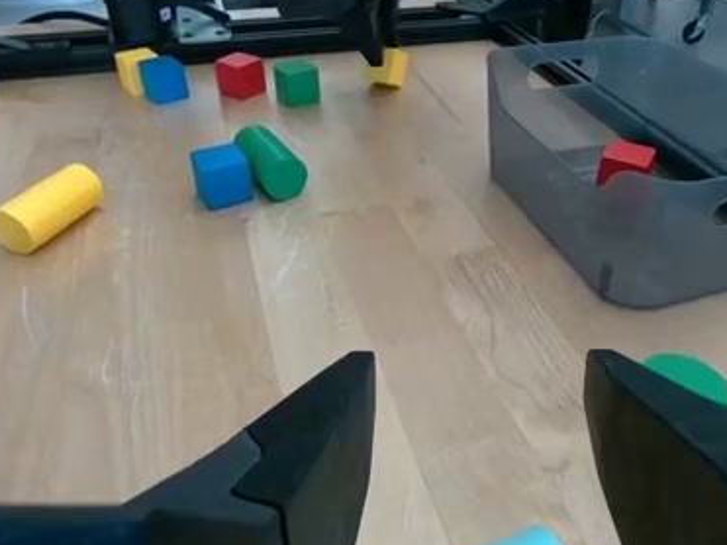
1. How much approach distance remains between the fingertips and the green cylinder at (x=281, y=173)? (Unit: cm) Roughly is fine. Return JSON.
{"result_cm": 31}
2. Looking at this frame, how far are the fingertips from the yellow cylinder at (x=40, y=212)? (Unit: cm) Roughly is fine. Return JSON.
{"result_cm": 34}
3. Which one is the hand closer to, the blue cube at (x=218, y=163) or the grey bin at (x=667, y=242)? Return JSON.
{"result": "grey bin"}
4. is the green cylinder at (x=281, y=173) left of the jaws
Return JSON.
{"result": true}
